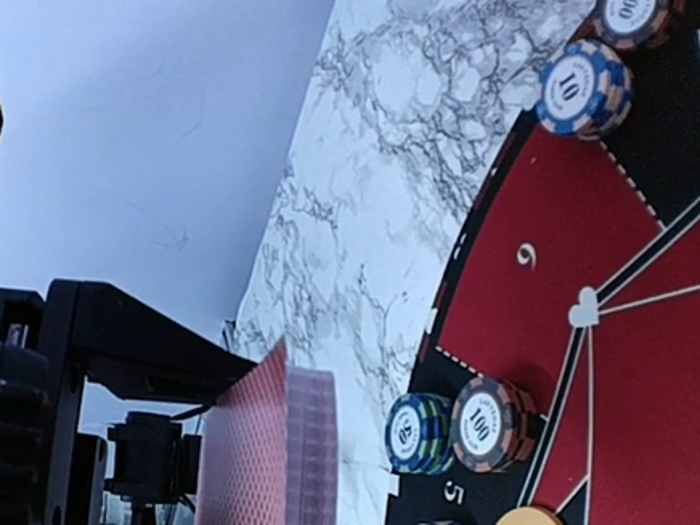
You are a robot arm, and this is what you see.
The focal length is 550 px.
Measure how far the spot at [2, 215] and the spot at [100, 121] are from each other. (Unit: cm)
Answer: My estimate is 16.7 cm.
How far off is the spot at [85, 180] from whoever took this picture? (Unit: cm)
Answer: Its depth is about 57.5 cm.
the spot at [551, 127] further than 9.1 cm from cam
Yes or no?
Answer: yes
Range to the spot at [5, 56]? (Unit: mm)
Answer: Roughly 480 mm.
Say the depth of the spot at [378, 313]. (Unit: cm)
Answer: It's 35.6 cm away.
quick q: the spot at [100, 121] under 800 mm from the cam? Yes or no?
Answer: yes
